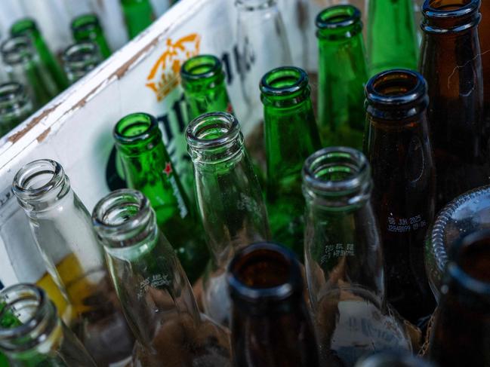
Query: Is the bottle neck @ column 143, row 266's width bigger than 10mm?
Result: Yes
Query: Let me check the distance from the bottle neck @ column 143, row 266 to the brown glass bottle @ column 401, row 185. Report lengths in millimetres. Number only.
Result: 123
Query: Ranking the green glass bottle @ column 288, row 149 and the bottle neck @ column 143, row 266 by distance from the camera, which comes out farther?
Result: green glass bottle
